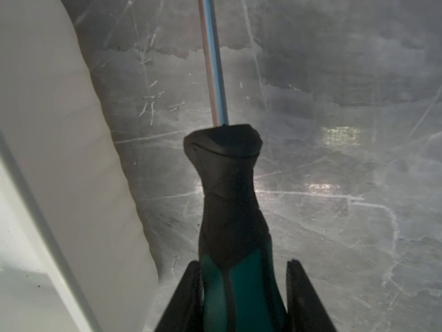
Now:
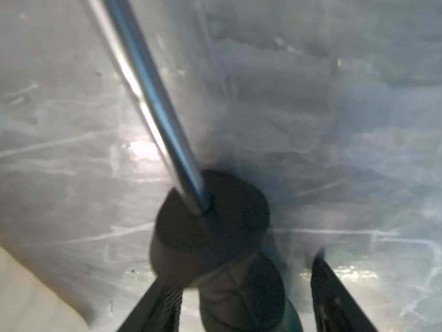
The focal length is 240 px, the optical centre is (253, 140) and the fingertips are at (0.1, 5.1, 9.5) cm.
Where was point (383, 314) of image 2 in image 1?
[369, 282]
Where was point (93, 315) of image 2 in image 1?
[162, 270]
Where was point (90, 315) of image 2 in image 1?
[160, 269]
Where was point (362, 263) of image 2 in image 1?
[345, 225]
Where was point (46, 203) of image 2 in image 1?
[165, 167]
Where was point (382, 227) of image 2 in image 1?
[352, 193]
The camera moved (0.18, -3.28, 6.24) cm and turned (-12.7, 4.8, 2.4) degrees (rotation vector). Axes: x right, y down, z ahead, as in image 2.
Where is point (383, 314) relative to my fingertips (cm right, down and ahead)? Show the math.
Match in image 1: (369, 282)
Lens distortion: small
With the camera's turn undone = (369, 282) rotated by (12.7, -4.8, -2.4) degrees = (340, 210)
Shift in y = 210 - 314 = -104 px
Pixels from centre = 210 - 140 = 70 px
Depth = (focal length × move down - pixels from centre × move ahead) / shift = (240 × (-3.28) - 70 × 6.24) / (-104) = (-787.2 - 436.8) / (-104) = -1224 / (-104) = 11.8 cm
Right of the camera ≈ 6.5 cm
Down from the camera ≈ 8.0 cm
From the fingertips = (right, down, depth) - fingertips = (6.5, 8.0, 11.8) - (0.1, 5.1, 9.5) = (6.4, 2.9, 2.3) cm
Between the fingers? no
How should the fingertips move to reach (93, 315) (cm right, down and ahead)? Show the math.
Match in image 1: (162, 270)
Lens distortion: small
With the camera's turn undone = (162, 270) rotated by (12.7, -4.8, -2.4) degrees = (152, 214)
Shift in y = 214 - 315 = -101 px
Pixels from centre = 214 - 140 = 74 px
Depth = (focal length × move down - pixels from centre × move ahead) / shift = (240 × (-3.28) - 74 × 6.24) / (-101) = (-787.2 - 461.76) / (-101) = -1248.96 / (-101) = 12.4 cm
Right of the camera ≈ -8.3 cm
Down from the camera ≈ 8.5 cm
From the fingertips = (right, down, depth) - fingertips = (-8.3, 8.5, 12.4) - (0.1, 5.1, 9.5) = (-8.4, 3.4, 2.9) cm
Between the fingers? no
